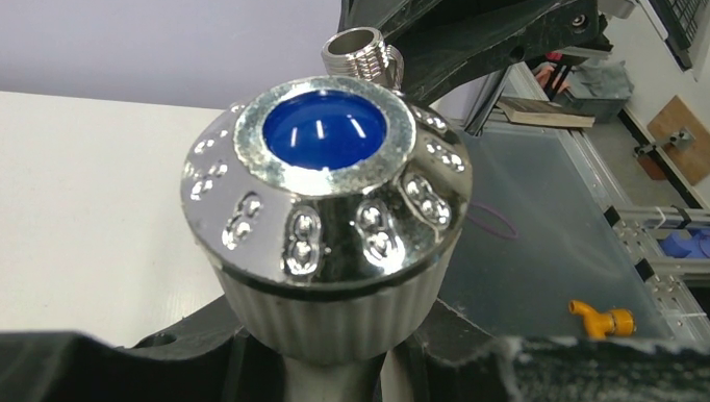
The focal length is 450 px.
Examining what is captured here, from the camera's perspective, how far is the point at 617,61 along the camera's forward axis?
2727 mm

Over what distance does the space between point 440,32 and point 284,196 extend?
158 mm

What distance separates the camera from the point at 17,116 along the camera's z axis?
717 mm

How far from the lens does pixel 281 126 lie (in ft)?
0.234

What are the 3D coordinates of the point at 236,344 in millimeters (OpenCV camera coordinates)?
(-19, 23, 71)

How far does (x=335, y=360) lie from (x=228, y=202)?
1.22 inches

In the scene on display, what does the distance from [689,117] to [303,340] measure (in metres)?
2.880

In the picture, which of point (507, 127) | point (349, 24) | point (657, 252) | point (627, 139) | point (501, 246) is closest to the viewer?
point (349, 24)

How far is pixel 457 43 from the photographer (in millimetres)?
192

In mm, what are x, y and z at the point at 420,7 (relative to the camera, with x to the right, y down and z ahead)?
(25, -74, 173)

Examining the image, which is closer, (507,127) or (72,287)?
(72,287)

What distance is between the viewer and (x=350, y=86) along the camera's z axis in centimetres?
7.4

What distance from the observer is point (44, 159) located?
2.198 feet

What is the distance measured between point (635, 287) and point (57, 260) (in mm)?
867

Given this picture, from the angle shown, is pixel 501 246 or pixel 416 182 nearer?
pixel 416 182

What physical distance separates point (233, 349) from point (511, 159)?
906 mm

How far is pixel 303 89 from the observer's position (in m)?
0.074

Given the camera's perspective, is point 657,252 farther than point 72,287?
Yes

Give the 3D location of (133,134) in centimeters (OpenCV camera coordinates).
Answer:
(-36.5, -10.9, 74.3)

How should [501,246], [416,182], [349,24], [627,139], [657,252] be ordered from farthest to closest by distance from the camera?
1. [627,139]
2. [657,252]
3. [501,246]
4. [349,24]
5. [416,182]

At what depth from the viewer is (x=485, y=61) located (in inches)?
7.59

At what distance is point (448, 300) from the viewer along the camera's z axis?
0.649 m

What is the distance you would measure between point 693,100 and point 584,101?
0.507 m
